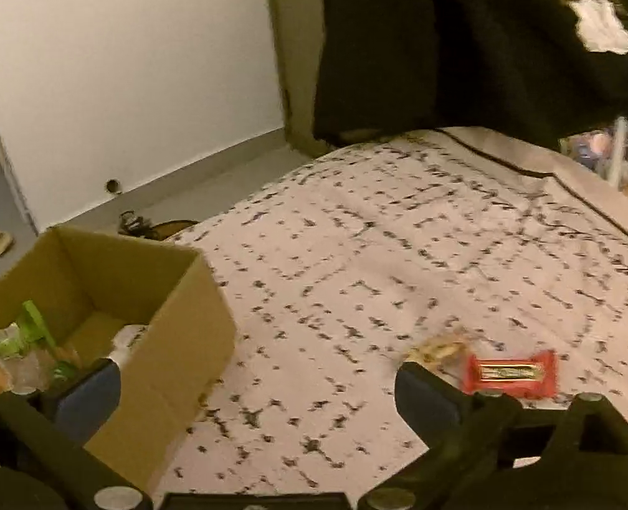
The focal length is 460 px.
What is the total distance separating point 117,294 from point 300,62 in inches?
50.05

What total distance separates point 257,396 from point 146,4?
1.237m

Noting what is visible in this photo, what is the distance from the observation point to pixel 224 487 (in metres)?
0.259

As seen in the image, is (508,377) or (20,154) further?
(20,154)

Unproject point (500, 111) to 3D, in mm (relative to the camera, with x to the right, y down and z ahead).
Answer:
(202, -150, 451)

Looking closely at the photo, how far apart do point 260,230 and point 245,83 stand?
1.177 metres

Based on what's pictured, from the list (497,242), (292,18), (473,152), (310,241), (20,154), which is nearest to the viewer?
(497,242)

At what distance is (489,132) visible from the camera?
496 millimetres

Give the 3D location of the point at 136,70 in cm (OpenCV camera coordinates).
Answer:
(-50.5, -54.2, 121.0)

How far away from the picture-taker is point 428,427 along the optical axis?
106 mm

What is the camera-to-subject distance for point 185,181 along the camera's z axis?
1.471 meters

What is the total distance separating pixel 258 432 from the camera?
29.0cm

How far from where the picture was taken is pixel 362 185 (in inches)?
18.90

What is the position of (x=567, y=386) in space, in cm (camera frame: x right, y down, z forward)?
(17.6, 8.8, 27.6)

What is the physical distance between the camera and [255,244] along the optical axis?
433 millimetres

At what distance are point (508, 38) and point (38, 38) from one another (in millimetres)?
1137

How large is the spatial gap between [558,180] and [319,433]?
347mm

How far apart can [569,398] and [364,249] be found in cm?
21.5

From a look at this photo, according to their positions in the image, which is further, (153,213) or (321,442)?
(153,213)

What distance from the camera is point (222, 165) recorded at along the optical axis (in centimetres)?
154.1

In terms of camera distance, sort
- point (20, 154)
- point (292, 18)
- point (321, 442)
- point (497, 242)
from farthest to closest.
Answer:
1. point (292, 18)
2. point (20, 154)
3. point (497, 242)
4. point (321, 442)

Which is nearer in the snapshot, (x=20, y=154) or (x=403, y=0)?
(x=403, y=0)

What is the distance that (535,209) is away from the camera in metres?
0.425
